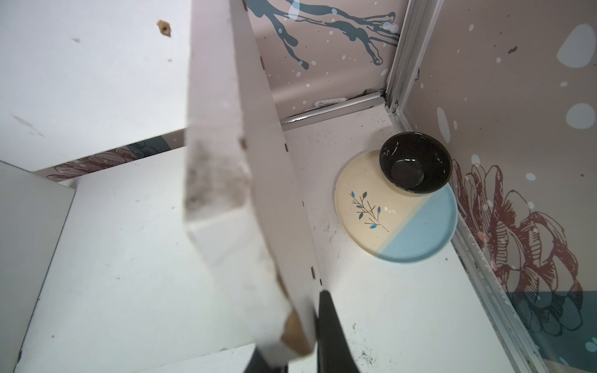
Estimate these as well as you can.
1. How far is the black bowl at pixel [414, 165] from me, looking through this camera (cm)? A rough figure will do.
39 centimeters
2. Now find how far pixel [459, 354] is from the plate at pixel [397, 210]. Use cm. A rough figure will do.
21 centimeters
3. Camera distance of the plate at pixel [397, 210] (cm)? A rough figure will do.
38 centimeters
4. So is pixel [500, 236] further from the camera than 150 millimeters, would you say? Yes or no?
Yes
